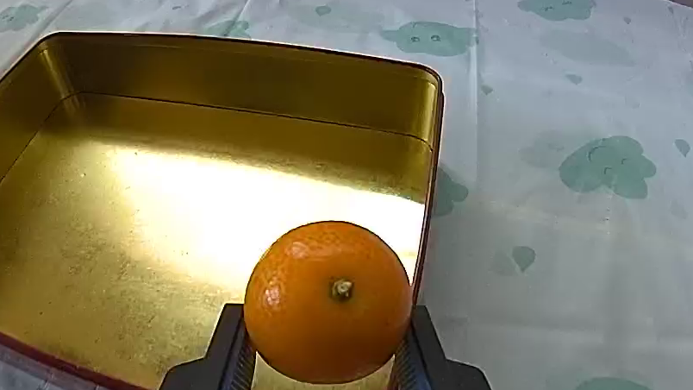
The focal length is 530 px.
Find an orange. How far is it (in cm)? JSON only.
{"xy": [329, 302], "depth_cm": 9.7}
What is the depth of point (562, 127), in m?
0.289
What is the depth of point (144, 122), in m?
0.297
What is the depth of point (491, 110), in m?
0.298
